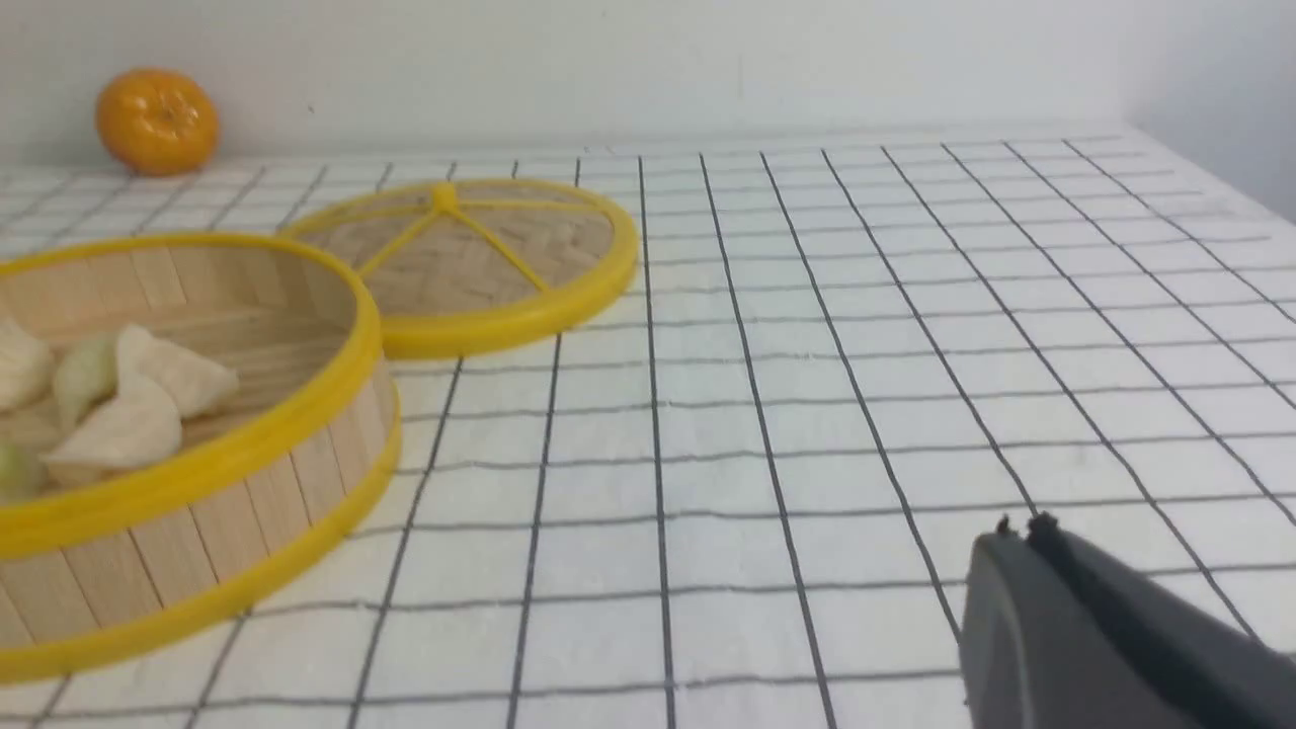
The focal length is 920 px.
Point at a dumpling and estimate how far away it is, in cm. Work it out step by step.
Position in the image: (190, 376)
Edges: (116, 350), (221, 400)
Size in the image = √((221 - 116)² + (400 - 350)²) = 116 px
Real size ≈ 4.8 cm
Distance = focal length · real size / size in the image = 920 · 4.8 / 116 = 38.1 cm
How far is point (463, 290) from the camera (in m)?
0.48
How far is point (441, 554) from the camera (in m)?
0.34
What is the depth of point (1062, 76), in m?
0.76
